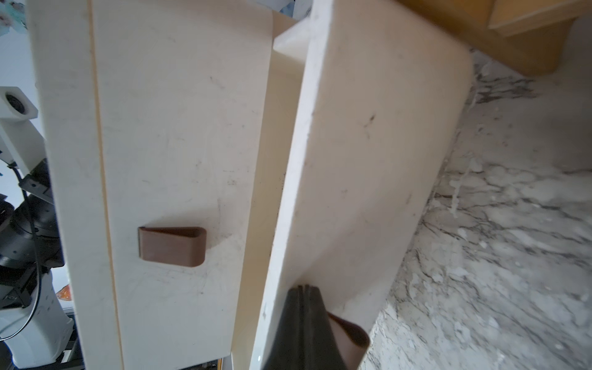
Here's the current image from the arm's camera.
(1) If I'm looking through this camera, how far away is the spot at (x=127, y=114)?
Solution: approximately 102 millimeters
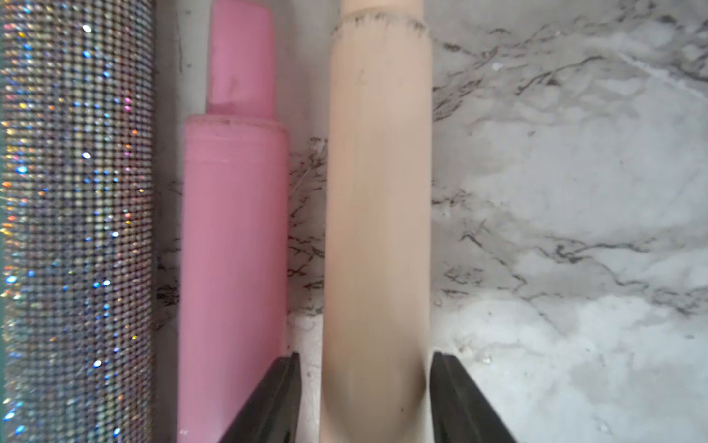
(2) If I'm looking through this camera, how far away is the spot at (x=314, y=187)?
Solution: approximately 124 millimeters
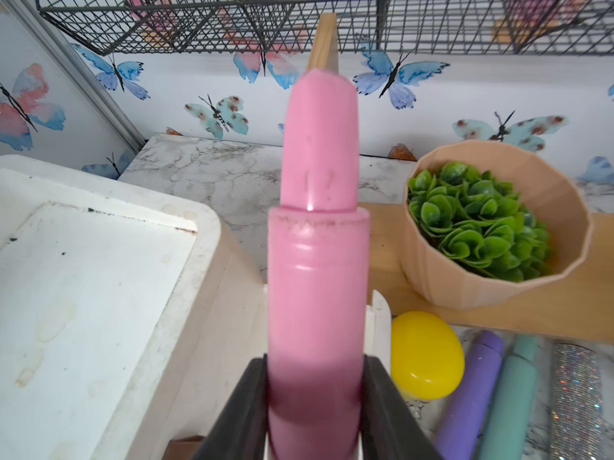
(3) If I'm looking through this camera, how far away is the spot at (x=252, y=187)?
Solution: approximately 528 millimeters
